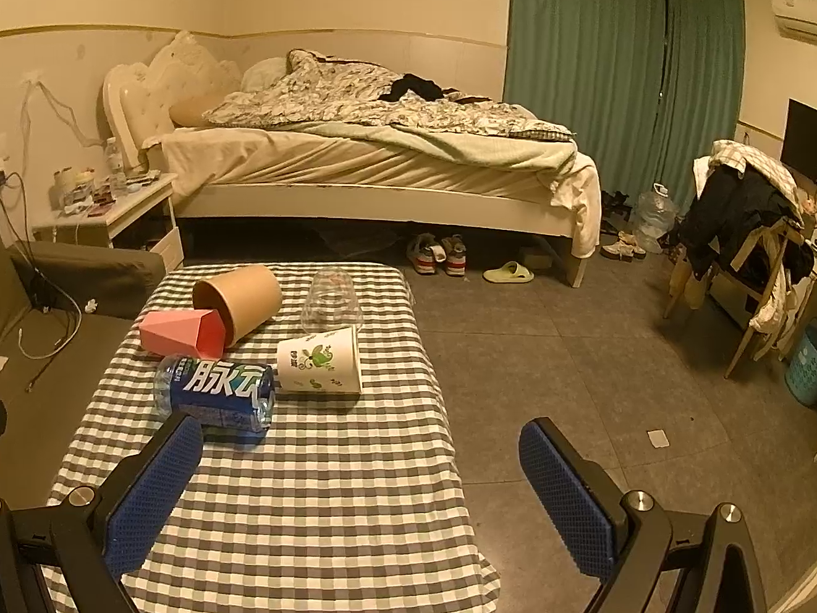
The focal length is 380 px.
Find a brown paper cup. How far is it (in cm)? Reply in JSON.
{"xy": [244, 295], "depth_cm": 43.2}
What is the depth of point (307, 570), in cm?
24.3
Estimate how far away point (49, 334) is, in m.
0.730
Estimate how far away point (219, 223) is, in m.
1.874
